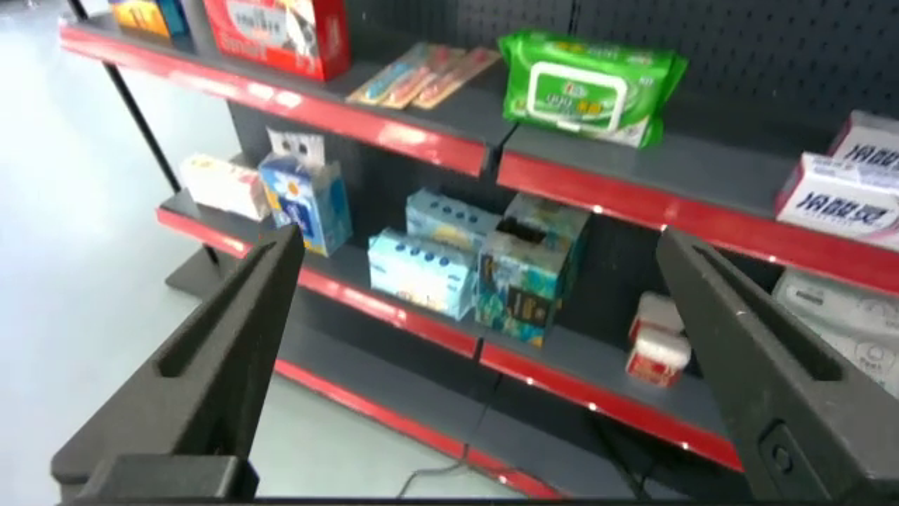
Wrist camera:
Compute the real length of the green wipes pack. Measure in cm. Tell me briefly.
It's 18.8 cm long.
Nearer to camera: the green wipes pack, or the white box at (837, 198)? Tell me briefly.
Should be the white box.
